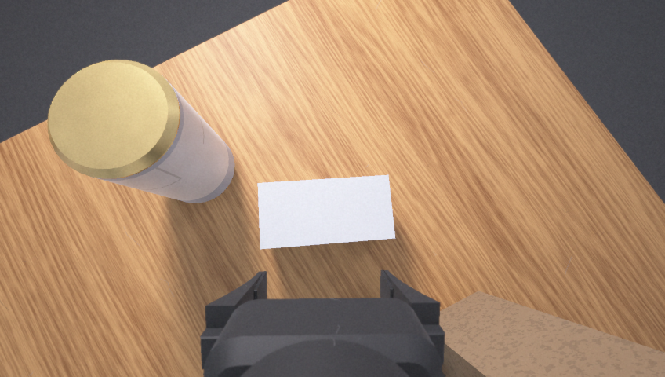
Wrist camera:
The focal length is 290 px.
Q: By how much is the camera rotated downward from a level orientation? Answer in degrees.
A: Approximately 80°.
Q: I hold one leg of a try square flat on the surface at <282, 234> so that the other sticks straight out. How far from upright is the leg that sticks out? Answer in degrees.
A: Approximately 0°.
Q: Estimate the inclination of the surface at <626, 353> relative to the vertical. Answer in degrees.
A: Approximately 0°.
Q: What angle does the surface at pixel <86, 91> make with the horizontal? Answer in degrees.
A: Approximately 0°.
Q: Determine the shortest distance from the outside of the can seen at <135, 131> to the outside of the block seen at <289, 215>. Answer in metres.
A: Approximately 0.034 metres.
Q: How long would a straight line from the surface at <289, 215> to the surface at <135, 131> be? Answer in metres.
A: Approximately 0.109 metres.
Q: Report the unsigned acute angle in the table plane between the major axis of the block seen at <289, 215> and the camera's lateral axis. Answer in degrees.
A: Approximately 4°.
